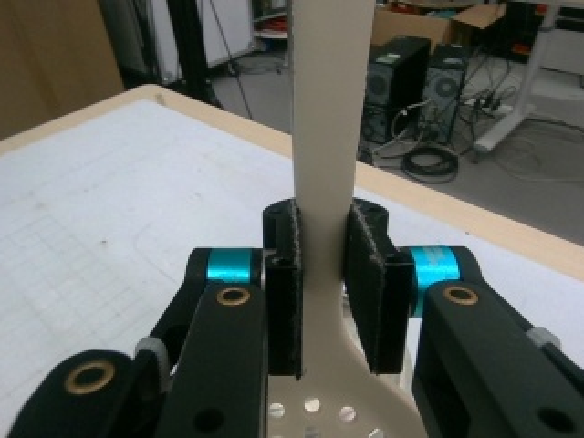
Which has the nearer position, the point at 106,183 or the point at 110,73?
the point at 106,183

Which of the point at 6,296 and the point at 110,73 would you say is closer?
the point at 6,296

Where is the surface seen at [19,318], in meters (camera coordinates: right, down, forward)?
(-0.245, 0.089, 0.347)

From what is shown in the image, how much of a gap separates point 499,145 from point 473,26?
0.84 meters

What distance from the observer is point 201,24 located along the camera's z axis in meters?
1.41

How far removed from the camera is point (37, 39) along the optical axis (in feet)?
5.32

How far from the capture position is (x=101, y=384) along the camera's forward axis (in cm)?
5.1

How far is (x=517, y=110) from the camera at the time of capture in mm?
1751

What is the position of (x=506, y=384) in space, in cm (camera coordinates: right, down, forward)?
(2.6, 2.0, 4.9)

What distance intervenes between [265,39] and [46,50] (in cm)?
146.4

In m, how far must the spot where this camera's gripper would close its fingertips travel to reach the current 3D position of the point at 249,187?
0.38

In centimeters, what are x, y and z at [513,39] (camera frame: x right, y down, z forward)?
(130.0, -105.5, 234.7)

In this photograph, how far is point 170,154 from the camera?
55.6cm

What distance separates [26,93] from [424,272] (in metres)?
2.07

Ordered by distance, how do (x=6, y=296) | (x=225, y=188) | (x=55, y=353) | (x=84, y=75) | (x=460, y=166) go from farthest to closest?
(x=84, y=75) → (x=460, y=166) → (x=225, y=188) → (x=6, y=296) → (x=55, y=353)

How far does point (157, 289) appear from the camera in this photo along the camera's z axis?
14.41 inches

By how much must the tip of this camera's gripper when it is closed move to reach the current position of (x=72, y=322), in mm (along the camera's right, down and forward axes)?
(-199, 84, 229)

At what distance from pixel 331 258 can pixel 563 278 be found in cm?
33.9

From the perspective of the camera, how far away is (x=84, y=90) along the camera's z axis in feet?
6.03

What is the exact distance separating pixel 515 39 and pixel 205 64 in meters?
1.91

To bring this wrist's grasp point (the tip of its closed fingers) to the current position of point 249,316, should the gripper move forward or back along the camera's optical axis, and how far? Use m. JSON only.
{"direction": "back", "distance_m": 0.051}

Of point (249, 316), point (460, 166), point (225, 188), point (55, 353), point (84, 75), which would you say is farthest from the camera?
point (84, 75)

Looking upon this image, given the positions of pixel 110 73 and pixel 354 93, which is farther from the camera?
pixel 110 73

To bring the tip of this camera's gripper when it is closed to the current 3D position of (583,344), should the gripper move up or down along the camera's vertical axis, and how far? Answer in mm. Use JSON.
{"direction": "down", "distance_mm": 89}

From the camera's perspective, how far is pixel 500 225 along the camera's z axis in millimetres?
415

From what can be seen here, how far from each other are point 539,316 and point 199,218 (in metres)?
0.34

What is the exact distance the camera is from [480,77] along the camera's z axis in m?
2.22
